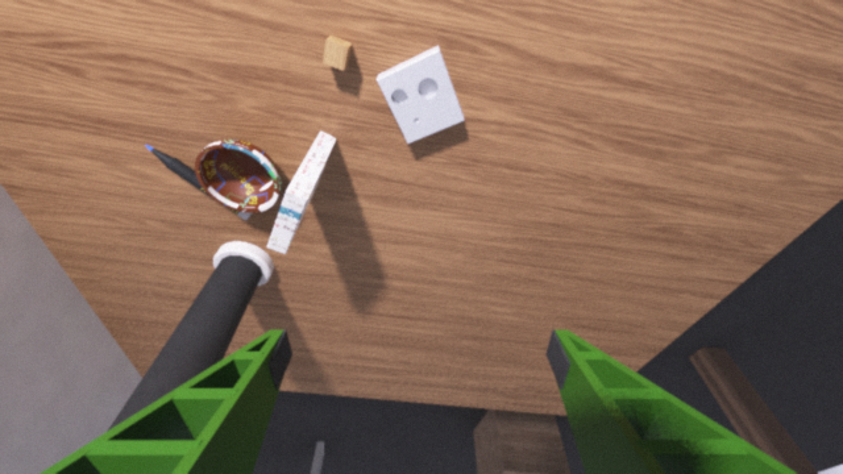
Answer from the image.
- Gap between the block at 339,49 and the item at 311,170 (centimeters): 8.5
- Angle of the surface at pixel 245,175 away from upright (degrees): 89
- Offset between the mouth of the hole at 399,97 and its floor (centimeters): 1.3
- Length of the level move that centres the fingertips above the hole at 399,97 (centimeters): 3.0
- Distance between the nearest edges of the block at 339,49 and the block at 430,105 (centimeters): 3.4
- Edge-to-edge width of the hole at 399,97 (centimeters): 1.8
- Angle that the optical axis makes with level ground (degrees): 50
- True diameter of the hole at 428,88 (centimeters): 2.2
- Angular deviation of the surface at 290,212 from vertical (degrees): 90
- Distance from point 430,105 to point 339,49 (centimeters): 10.9
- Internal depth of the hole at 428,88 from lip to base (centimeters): 1.2
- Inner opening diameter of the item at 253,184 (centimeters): 9.0
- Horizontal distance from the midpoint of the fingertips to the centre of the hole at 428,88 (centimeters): 0.8
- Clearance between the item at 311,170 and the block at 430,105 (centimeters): 8.5
